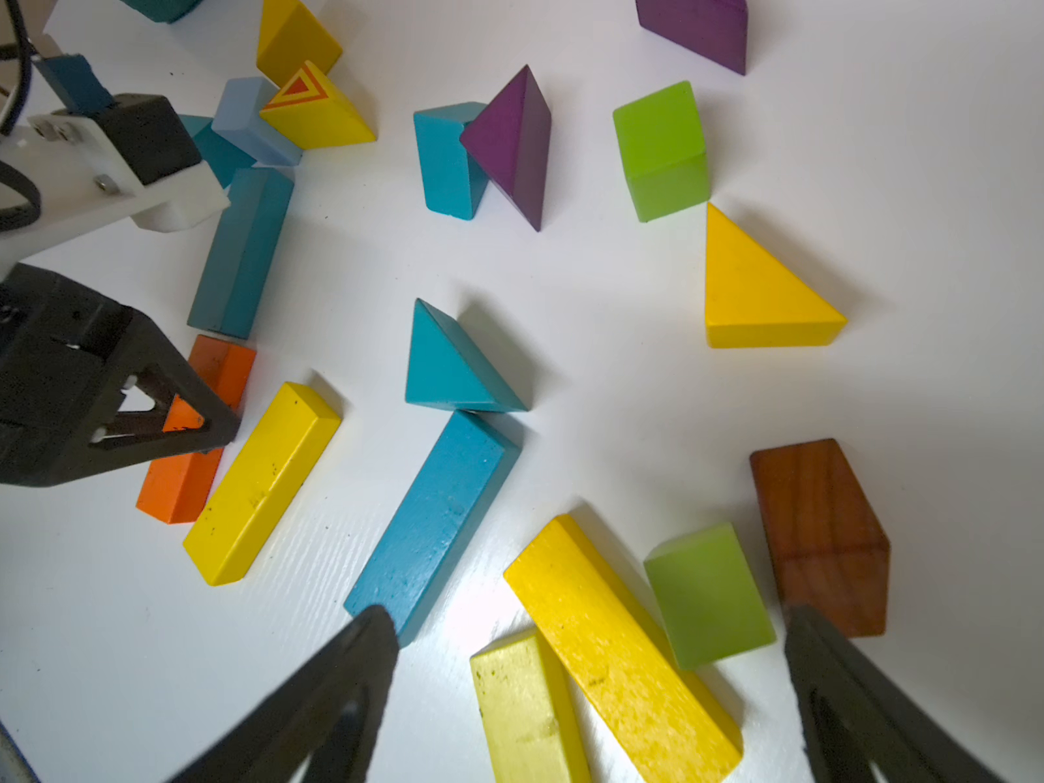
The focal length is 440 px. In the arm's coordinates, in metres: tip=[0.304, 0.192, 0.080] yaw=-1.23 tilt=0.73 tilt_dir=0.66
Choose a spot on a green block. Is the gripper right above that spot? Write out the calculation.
Green block: at (708, 597)
Where the gripper would land: (634, 577)
Error right in the image ≈ 0.027 m
Error up in the image ≈ 0.000 m
Image right, in the arm's axes = (cos(yaw), sin(yaw)) = (cos(-1.23), sin(-1.23)) = (0.334, -0.942)
Image up, in the arm's axes = (-sin(yaw), cos(yaw)) = (0.942, 0.334)
Move = error right · image right + error up · image up = 0.027 · (0.334, -0.942) + 0.000 · (0.942, 0.334) = (0.009, -0.025) m
Target = tip + move = (0.304, 0.192) + (0.009, -0.025) = (0.313, 0.167) m
Distance to move = √(0.009² + (-0.025)²) = 0.027 m
Lined up (within 0.02 m)? 0.027 ≥ 0.02, so no
